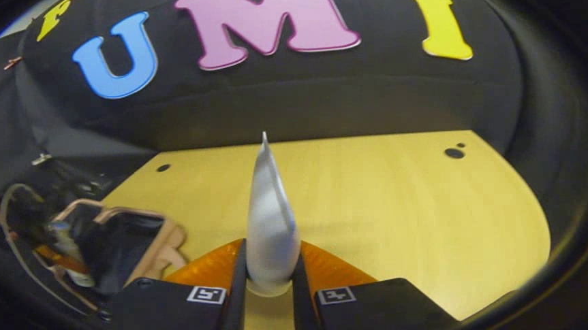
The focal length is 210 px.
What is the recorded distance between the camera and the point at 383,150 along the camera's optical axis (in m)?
0.495

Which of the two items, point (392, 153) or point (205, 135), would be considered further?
point (205, 135)

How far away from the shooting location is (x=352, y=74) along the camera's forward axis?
0.443 meters

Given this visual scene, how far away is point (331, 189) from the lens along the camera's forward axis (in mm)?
406

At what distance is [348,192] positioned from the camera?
0.390m

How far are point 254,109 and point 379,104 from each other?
1.121ft

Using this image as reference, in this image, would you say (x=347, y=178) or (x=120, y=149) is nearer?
(x=347, y=178)

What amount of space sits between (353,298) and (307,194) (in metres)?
0.342

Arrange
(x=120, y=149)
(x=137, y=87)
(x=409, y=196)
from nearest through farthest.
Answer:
1. (x=409, y=196)
2. (x=137, y=87)
3. (x=120, y=149)

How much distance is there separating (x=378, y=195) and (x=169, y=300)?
38.3 centimetres

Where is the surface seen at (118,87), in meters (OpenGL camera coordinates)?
(-0.550, 0.302, -0.420)

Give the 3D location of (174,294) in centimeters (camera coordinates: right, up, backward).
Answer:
(-4.5, -6.0, -5.5)

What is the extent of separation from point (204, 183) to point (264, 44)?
1.371 feet

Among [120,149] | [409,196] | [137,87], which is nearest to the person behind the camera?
[409,196]

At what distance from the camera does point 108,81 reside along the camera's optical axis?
0.391 metres

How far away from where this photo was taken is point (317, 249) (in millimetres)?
129

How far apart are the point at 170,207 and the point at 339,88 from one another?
54.5 cm

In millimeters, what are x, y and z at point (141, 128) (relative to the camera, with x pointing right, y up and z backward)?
(-535, 158, -571)

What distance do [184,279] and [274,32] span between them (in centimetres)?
50.2

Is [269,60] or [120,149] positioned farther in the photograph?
[120,149]

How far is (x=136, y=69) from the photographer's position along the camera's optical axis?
1.282 ft

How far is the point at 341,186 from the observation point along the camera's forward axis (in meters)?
0.411

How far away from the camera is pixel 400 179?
39.7cm
